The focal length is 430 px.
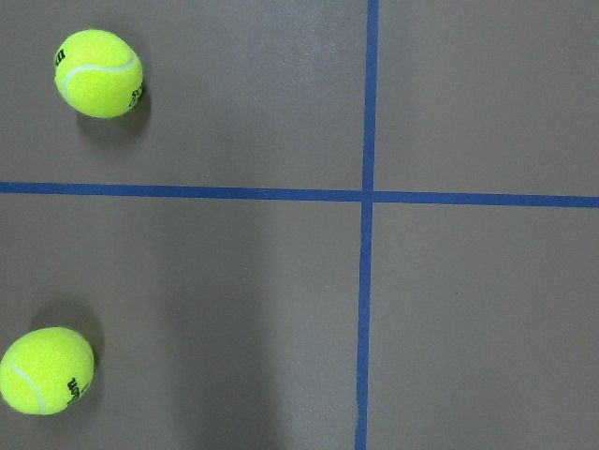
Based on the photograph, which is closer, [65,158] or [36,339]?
[36,339]

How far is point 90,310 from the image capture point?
391mm

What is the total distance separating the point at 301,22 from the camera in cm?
39.2

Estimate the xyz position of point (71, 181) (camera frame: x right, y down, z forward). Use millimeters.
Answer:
(-208, -38, 393)

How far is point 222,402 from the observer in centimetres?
38.9

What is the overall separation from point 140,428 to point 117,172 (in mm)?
232

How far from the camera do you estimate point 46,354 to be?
335mm

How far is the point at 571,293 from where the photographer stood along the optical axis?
0.387 meters

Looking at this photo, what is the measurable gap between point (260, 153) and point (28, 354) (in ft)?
0.808

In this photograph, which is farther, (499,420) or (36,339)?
(499,420)

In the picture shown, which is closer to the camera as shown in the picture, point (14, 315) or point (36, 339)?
point (36, 339)

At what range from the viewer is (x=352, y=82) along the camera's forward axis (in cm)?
39.1

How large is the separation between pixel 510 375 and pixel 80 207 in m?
0.416

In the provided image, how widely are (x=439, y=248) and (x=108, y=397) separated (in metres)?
0.328

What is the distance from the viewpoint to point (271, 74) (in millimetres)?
392

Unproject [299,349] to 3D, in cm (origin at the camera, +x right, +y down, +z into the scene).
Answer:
(0.0, 11.3, 38.9)

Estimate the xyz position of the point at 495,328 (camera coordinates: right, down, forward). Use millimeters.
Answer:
(176, 94, 387)

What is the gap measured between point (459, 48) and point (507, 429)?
0.346 m

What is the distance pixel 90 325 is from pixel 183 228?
0.123 m

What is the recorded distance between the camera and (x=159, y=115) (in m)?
0.392

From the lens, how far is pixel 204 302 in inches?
15.37
